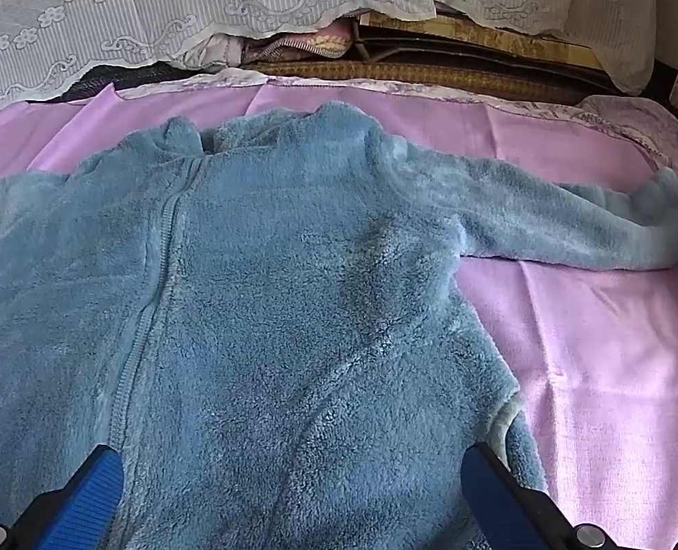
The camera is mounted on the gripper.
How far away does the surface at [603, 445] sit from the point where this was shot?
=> ~0.166 metres.
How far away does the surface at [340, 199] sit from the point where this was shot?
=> ~0.294 metres.
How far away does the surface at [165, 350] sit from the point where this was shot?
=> ~0.183 metres.
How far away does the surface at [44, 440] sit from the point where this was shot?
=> ~0.138 metres.
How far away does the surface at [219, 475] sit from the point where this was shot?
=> ~0.145 metres.
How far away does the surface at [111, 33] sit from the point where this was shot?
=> ~0.538 metres.
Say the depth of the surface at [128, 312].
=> ~0.201 metres.
